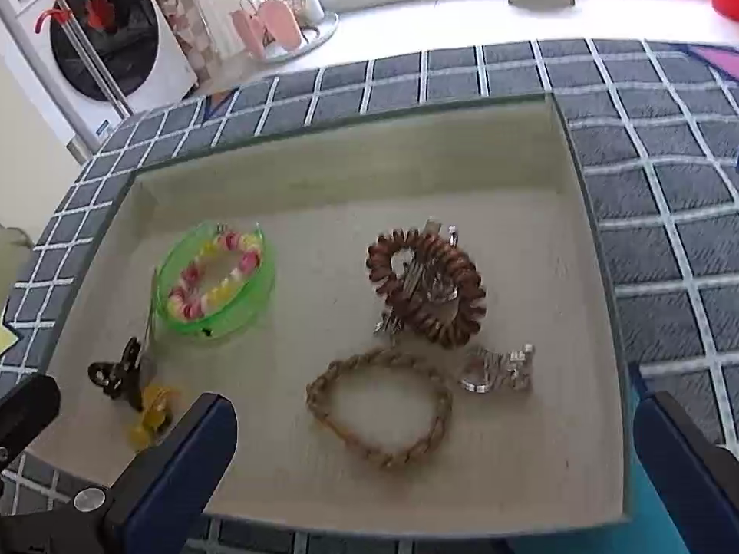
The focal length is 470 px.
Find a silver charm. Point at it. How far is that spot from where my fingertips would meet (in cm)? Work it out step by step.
Where the fingertips would meet: pixel (437, 393), depth: about 12.9 cm
Silver charm: pixel (486, 371), depth: about 18.8 cm
Forward = object depth - fingertip depth = 18.8 - 12.9 = 5.9 cm
Right of the fingertips: about 2.0 cm
Down from the fingertips: about 0.7 cm
Total distance = sqrt(forward^2 + right^2 + down^2) = sqrt(5.9^2 + 2.0^2 + 0.7^2) = 6.3 cm
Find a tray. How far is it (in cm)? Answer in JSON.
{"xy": [537, 462], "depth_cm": 16.4}
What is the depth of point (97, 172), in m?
0.371
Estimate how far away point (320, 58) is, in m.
1.577
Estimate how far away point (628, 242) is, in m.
0.216
